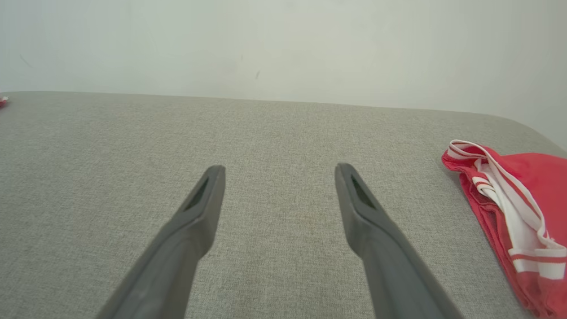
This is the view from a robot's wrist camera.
Question: Is the surface at x=41, y=157 less than 42 centimetres out from the lens?
Answer: Yes

Question: At what distance from the camera does the surface at x=240, y=138 appear in centimetres?
Answer: 33.3

Question: How far is the surface at x=432, y=65 to the surface at x=240, y=138 in centimetres?
Answer: 44.8

Question: If I'm looking through this camera, how far away is the surface at x=223, y=96 in centimetres?
Answer: 64.7

Question: Camera distance of the surface at x=432, y=65 in centimetres?
Answer: 55.2

